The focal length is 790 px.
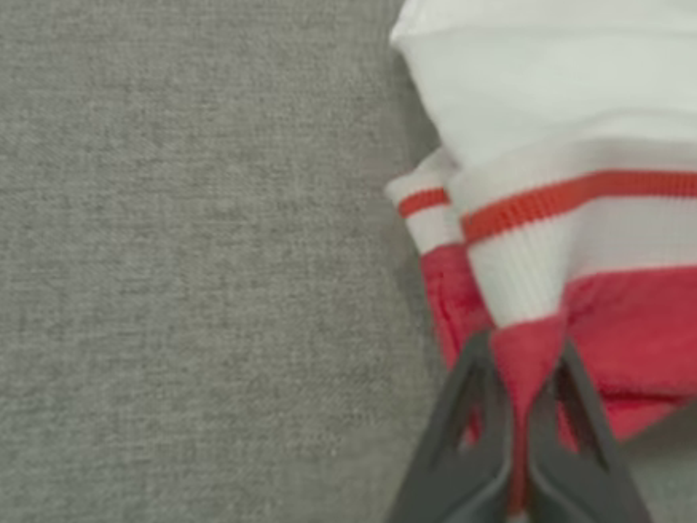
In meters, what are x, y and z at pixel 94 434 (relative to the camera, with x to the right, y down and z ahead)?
(-0.040, 0.028, 0.133)

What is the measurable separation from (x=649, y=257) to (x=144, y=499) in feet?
0.30

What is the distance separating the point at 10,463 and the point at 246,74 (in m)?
0.10

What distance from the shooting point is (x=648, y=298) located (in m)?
0.13

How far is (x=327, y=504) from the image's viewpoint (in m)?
0.13

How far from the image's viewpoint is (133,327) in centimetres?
14.5

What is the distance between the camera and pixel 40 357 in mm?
141

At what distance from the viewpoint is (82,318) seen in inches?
5.75

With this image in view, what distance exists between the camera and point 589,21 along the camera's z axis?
17.9cm

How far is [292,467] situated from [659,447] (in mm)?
64

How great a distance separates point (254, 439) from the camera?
13.2 centimetres

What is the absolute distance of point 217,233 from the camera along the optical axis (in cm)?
15.7

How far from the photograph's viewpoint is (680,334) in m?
0.13

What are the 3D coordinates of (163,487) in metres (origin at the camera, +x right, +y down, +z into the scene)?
(-0.029, 0.036, 0.128)

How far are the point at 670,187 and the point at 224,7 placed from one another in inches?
4.70

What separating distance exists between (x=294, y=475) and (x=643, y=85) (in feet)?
0.36

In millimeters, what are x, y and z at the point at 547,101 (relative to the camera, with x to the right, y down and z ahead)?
(41, -33, 159)

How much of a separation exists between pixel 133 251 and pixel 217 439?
0.04 meters
